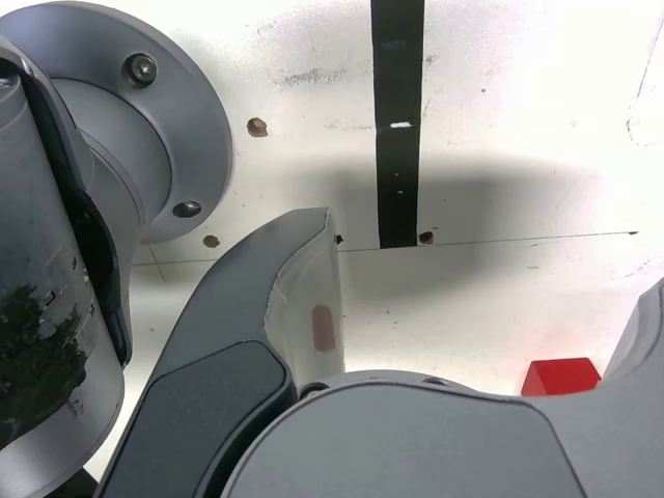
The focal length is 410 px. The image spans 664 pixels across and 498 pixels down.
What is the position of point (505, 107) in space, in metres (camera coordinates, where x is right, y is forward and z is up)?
(0.077, 0.174, 0.062)

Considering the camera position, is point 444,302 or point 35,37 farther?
point 444,302

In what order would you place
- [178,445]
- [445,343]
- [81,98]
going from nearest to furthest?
[178,445], [81,98], [445,343]

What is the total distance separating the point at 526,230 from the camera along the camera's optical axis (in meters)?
0.21

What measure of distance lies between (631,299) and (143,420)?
11.11 inches

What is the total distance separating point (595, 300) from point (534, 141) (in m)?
0.12

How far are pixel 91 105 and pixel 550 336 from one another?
0.29 meters

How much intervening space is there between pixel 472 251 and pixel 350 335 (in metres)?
0.10

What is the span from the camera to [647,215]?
8.22 inches

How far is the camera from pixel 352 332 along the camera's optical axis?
0.866 feet

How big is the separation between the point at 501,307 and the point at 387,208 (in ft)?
0.35

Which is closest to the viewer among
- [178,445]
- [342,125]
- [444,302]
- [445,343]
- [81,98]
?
[178,445]

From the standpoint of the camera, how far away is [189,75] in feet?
0.52

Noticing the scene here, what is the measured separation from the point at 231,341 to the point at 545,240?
19.8cm

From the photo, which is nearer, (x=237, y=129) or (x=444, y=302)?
(x=237, y=129)

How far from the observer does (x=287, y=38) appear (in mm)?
157

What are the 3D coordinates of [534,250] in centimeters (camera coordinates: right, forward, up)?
(11.4, 22.3, -0.1)

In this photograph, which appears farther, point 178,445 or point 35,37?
point 35,37

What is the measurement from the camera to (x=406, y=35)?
15.7 centimetres

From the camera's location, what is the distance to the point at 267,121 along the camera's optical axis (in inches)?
7.01

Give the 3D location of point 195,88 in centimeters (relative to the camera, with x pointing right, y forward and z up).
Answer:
(-5.3, 16.0, 6.4)

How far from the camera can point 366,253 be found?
0.22 metres

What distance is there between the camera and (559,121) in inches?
7.01
